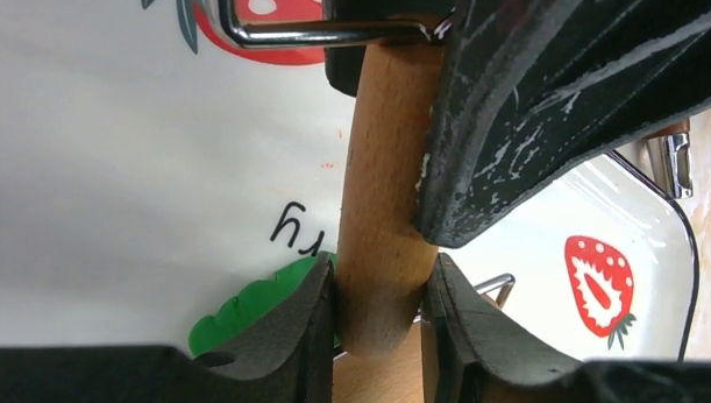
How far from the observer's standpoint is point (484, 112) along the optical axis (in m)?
0.069

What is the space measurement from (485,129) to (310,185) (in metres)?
0.116

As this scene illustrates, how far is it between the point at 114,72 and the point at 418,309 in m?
0.116

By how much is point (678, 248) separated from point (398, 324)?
0.820ft

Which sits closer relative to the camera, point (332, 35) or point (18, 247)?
point (332, 35)

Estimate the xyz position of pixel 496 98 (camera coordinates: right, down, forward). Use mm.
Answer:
(19, -14, 67)

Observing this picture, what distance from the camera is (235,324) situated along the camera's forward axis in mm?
169

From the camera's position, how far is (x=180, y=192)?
164 millimetres

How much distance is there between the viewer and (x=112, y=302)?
15.3 centimetres

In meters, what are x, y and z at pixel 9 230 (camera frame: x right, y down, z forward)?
(-0.095, 0.008, 0.144)

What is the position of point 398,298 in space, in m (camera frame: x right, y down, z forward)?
(0.010, 0.023, 0.117)

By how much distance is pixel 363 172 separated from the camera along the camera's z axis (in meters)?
0.098

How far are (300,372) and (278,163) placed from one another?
0.118 m

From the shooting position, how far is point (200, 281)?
165 millimetres

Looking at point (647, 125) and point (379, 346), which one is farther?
point (379, 346)

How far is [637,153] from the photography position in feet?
0.898

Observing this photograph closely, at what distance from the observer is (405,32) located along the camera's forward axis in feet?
0.284

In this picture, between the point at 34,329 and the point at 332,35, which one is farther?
the point at 34,329

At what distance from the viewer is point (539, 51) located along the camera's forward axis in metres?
0.059

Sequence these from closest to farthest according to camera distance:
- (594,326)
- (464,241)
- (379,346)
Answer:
1. (464,241)
2. (379,346)
3. (594,326)

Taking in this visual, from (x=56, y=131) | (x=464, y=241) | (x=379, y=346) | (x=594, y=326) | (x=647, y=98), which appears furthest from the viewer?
(x=594, y=326)

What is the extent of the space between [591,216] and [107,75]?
0.747 ft

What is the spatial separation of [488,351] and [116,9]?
0.490 feet
